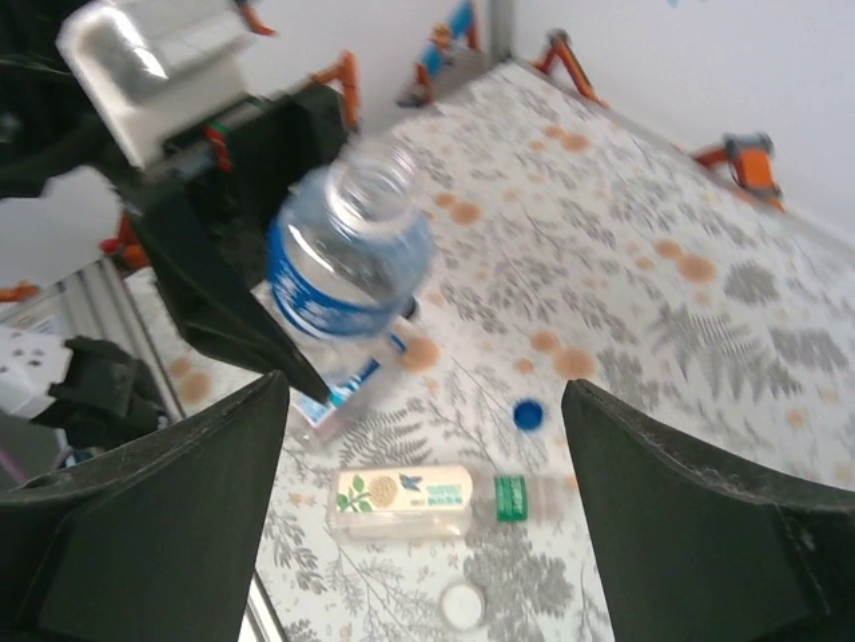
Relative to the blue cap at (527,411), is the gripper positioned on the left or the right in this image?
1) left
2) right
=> 1)
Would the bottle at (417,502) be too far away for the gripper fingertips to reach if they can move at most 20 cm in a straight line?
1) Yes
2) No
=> 1)
